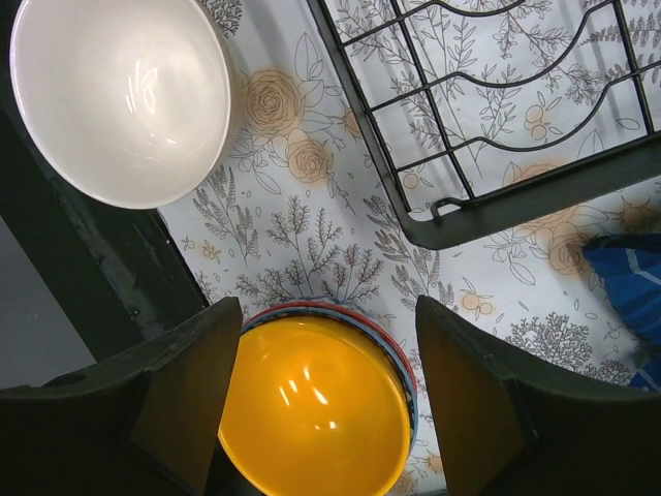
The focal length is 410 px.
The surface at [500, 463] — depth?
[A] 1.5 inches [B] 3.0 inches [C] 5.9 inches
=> [B] 3.0 inches
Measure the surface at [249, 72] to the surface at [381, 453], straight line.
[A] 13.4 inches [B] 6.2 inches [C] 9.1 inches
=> [C] 9.1 inches
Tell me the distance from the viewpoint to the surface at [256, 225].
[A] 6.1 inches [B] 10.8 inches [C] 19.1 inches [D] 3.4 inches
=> [B] 10.8 inches
